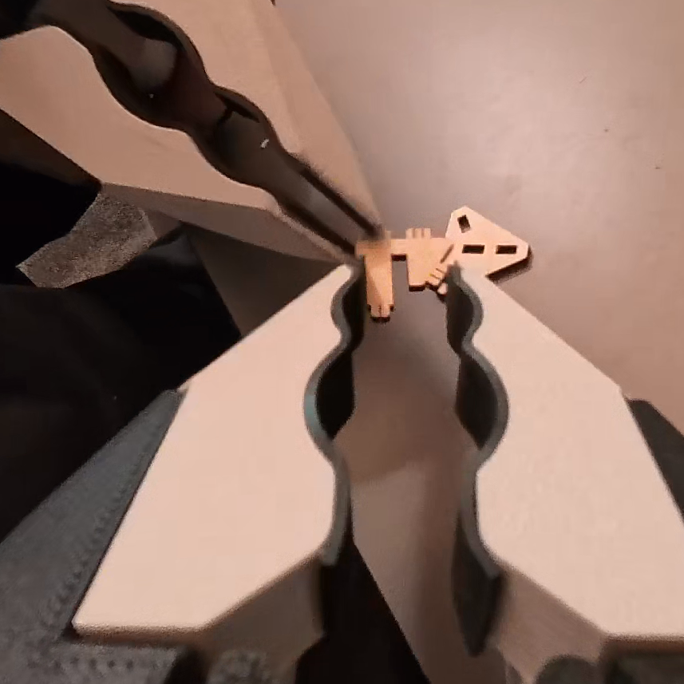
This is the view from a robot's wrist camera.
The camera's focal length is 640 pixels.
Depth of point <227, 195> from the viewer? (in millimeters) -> about 153 mm
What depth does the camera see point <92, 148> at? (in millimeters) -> about 161 mm
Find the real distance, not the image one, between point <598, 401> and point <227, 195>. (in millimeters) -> about 99 mm
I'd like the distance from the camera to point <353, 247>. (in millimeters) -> about 157 mm
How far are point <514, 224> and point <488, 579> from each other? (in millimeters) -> about 134 mm
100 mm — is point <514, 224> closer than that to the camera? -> nope
